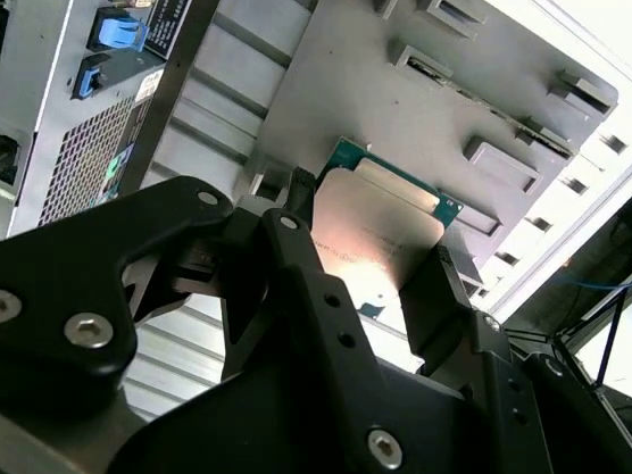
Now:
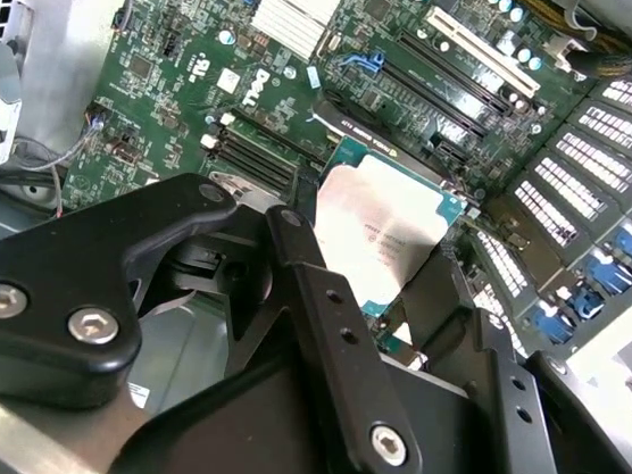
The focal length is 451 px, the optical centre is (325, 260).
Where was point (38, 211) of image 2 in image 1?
out of view
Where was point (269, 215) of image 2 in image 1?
on the gripper
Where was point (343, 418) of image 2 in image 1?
on the gripper
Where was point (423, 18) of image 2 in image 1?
out of view
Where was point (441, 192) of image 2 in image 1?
moved
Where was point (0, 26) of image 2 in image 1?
out of view
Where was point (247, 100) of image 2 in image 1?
out of view
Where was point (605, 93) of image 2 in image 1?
out of view
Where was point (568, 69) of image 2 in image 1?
out of view
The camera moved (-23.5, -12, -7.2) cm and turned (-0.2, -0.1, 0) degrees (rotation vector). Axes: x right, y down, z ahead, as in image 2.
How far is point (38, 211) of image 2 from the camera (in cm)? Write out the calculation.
Same point in image 1: out of view, so can't triangulate
Depth by eye ≈ 36.8 cm
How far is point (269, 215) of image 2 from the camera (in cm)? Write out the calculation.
Same point in image 1: it moves with the camera, so can't triangulate
Depth by eye ≈ 11.2 cm
